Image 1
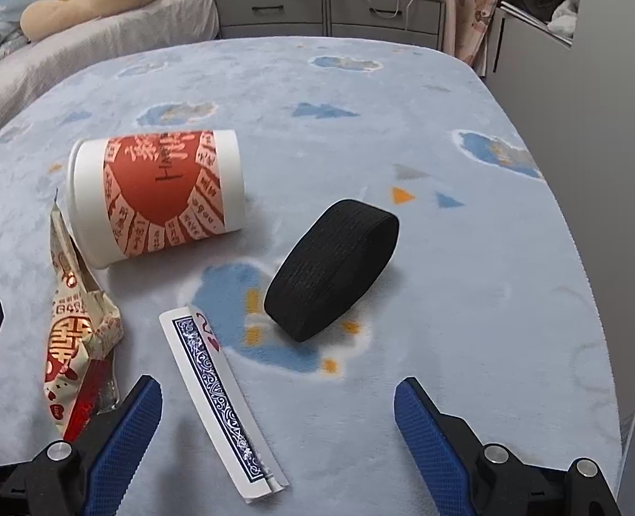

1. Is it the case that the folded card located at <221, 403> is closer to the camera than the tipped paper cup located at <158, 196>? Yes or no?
Yes
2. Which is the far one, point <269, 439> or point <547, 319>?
Point <547, 319>
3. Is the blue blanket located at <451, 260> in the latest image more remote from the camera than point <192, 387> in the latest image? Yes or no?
Yes
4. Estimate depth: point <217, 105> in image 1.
30.3 centimeters
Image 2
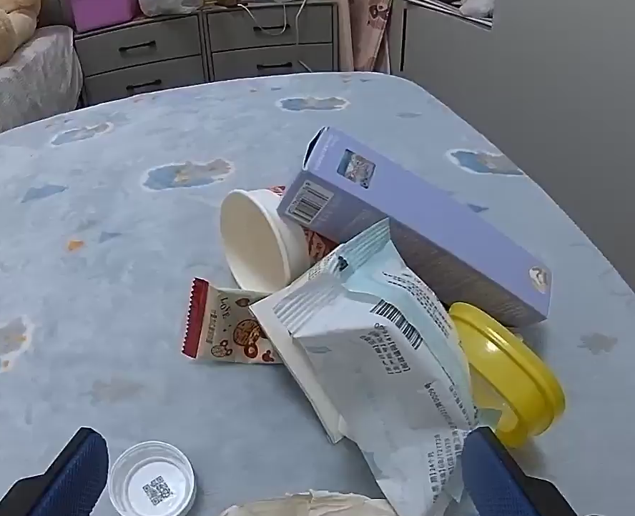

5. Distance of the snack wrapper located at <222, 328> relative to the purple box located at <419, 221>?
11.0 centimeters
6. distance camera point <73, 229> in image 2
32.9 centimeters
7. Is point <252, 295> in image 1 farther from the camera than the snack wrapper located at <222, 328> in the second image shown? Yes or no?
No
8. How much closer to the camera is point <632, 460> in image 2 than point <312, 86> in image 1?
15.1 centimeters
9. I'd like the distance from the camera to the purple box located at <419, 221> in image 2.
20.1 centimeters
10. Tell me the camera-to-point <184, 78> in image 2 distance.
146.4 centimeters
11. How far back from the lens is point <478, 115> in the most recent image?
110.7 centimeters
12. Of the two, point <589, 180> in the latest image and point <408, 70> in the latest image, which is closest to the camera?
Point <589, 180> in the latest image
